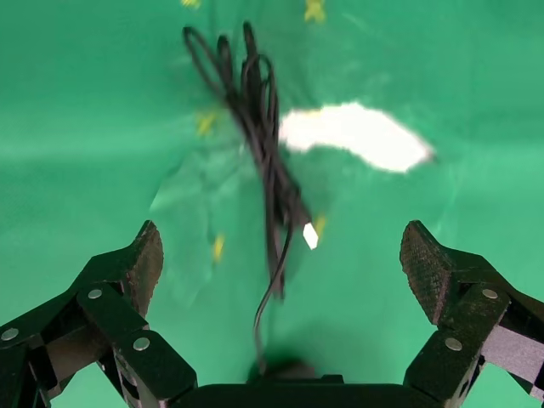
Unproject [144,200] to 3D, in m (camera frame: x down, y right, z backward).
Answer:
(-0.002, -0.073, -0.208)

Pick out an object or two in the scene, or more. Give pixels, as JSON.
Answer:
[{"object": "mouse", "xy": [279, 371]}, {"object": "cable", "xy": [264, 153]}]

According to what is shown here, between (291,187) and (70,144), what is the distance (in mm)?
125

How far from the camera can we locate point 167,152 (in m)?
0.205

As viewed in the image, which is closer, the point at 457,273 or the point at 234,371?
the point at 457,273

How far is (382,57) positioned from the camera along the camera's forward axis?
215mm

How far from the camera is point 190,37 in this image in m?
0.197

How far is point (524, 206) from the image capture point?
0.247 m

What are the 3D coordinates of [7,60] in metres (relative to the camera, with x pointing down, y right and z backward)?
(-0.074, -0.137, -0.185)

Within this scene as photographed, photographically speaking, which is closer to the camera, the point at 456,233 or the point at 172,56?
the point at 172,56

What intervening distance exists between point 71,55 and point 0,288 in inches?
5.39

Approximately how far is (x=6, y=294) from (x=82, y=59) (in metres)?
0.140

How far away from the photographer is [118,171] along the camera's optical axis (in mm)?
203

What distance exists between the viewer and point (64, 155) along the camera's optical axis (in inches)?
7.75

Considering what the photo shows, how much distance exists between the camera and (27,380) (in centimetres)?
7.6

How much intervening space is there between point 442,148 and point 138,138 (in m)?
0.180

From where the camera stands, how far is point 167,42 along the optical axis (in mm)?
195

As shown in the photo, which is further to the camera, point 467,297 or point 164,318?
point 164,318
